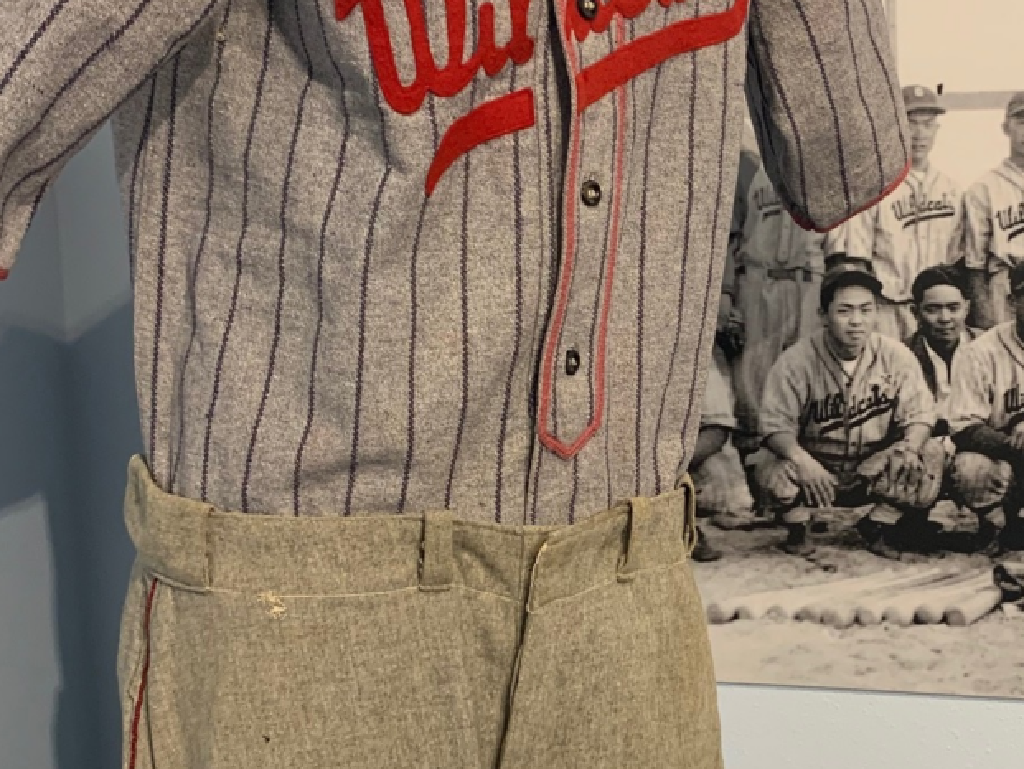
nearer the camera, the short sleeve @ x=820, y=33 or the waistband:
the waistband
spatial distance the short sleeve @ x=820, y=33 to the waistband @ x=398, y=547:
0.434 m
